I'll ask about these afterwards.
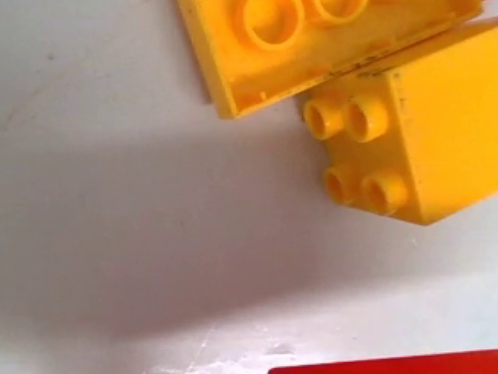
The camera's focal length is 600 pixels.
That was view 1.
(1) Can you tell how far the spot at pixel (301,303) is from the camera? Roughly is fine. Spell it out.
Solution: One hundred fifty-one millimetres
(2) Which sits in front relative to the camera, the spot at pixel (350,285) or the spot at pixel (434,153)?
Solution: The spot at pixel (434,153)
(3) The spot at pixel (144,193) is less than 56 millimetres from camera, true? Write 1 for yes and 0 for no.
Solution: 0
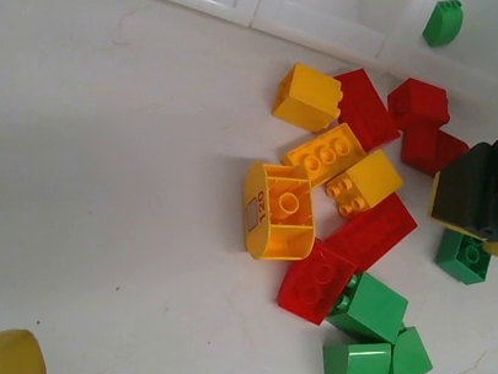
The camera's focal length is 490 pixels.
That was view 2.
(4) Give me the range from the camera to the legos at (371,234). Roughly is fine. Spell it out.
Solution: Three hundred thirty-four millimetres
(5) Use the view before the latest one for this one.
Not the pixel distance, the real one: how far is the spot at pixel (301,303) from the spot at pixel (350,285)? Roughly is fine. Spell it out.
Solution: Fourteen millimetres
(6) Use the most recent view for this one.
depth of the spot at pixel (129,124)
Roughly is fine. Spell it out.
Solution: Three hundred nineteen millimetres
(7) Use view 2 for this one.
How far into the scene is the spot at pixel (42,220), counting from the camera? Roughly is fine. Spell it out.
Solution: Two hundred eighty-one millimetres
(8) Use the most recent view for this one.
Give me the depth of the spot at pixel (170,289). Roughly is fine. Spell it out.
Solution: Two hundred ninety-five millimetres
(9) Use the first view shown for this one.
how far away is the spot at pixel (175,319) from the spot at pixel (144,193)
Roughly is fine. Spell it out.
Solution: Thirty-one millimetres
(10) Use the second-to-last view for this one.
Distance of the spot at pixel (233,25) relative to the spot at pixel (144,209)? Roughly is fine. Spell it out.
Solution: Forty-three millimetres
